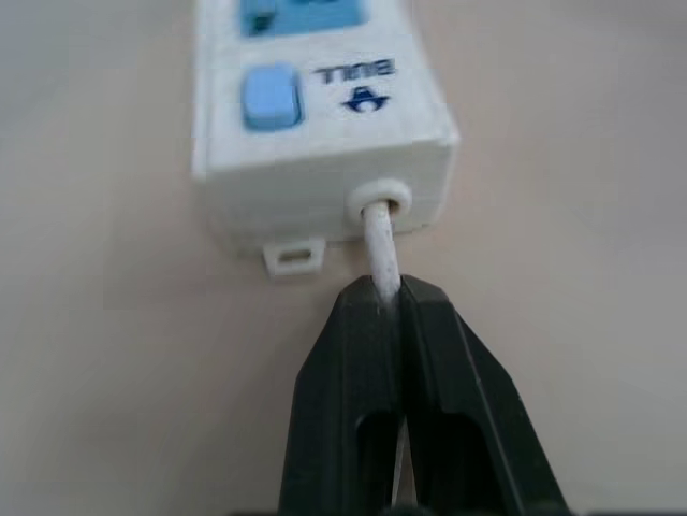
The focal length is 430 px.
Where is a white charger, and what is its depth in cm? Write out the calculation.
Location: (323, 117)
Edges: (195, 137), (457, 137)
Apparent size = 457 - 195 = 262 px
Physical size ≈ 5.8 cm
Depth = focal length * physical size / apparent size = 430 * 5.8 / 262 = 9.5 cm
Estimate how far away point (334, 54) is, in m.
0.10
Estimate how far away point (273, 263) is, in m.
0.11
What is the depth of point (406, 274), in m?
0.11
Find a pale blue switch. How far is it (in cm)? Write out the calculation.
Location: (271, 99)
Edges: (242, 100), (299, 95)
Apparent size = sqrt((299 - 242)^2 + (100 - 95)^2) = 57 px
Physical size ≈ 1.3 cm
Depth = focal length * physical size / apparent size = 430 * 1.3 / 57 = 9.8 cm
